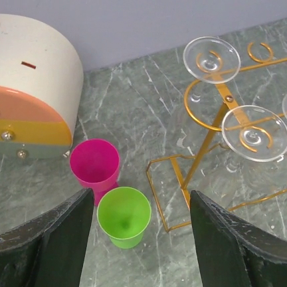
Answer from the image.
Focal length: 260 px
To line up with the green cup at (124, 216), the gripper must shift left.
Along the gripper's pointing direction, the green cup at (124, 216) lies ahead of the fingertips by 16 cm.
